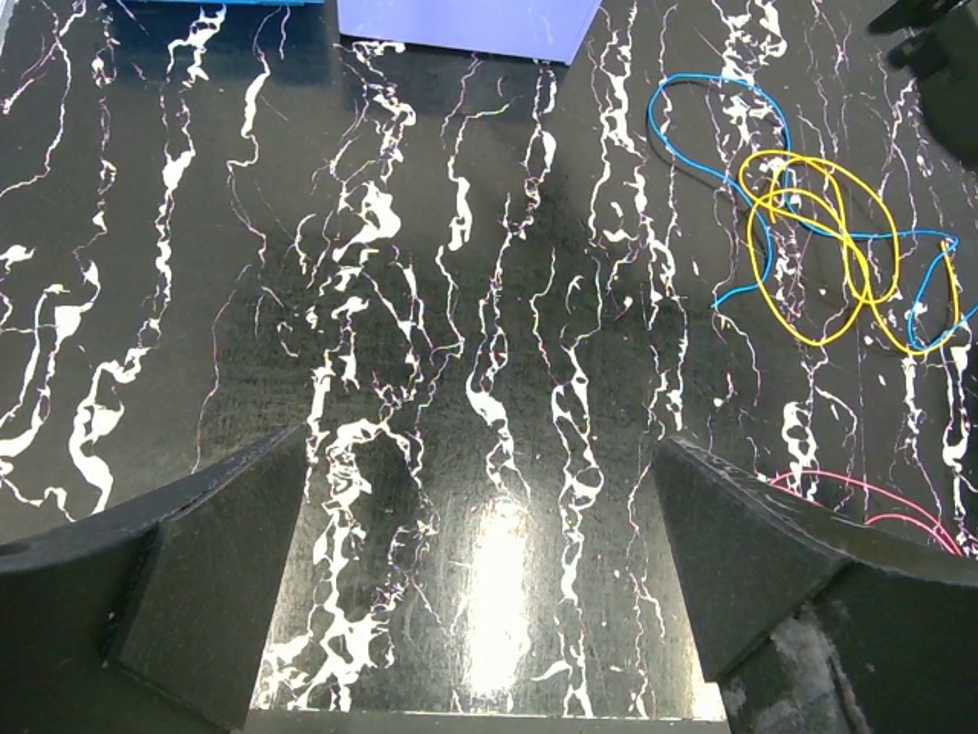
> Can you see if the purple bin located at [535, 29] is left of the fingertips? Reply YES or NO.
NO
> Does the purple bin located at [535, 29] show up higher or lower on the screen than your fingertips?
higher
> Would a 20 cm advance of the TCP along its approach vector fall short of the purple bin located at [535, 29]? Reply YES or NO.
YES
